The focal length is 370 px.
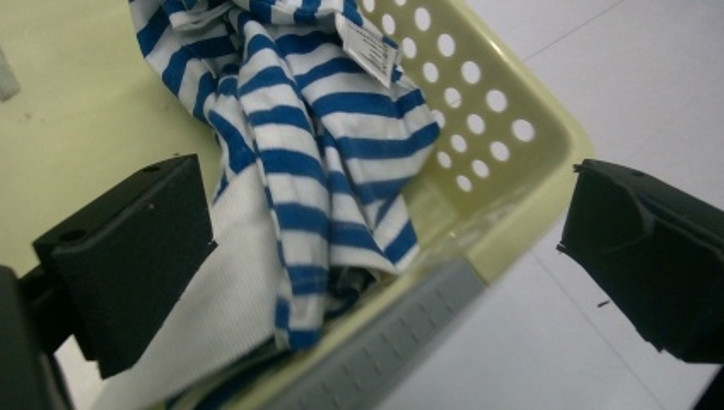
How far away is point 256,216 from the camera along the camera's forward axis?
4.48 inches

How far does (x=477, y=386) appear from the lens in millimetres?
168

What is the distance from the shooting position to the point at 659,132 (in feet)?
0.810

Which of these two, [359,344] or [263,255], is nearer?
[359,344]

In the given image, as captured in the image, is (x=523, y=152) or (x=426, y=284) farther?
(x=523, y=152)

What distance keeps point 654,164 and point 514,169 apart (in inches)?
6.07

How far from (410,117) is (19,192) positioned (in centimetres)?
17.5

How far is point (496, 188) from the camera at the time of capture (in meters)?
0.161

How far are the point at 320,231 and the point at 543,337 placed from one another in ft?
0.440

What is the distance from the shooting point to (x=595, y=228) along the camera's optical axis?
3.17 inches

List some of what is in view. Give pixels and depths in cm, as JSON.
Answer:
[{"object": "blue-and-white striped cloth", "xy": [315, 163], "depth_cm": 12.4}, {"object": "small white label", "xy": [371, 38], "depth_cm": 14.9}, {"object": "white table", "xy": [600, 77], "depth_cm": 25.4}, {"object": "pale yellow basket", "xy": [502, 180], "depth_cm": 15.6}]

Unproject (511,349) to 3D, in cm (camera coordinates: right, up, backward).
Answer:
(7.2, -6.9, -17.7)

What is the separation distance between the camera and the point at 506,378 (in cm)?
17.2

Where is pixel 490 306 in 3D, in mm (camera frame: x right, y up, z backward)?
(64, -50, -183)

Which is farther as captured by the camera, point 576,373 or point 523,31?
point 523,31

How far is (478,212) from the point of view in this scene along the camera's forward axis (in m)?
0.168

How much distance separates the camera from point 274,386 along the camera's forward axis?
8.7 centimetres

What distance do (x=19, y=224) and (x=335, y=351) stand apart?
156 mm
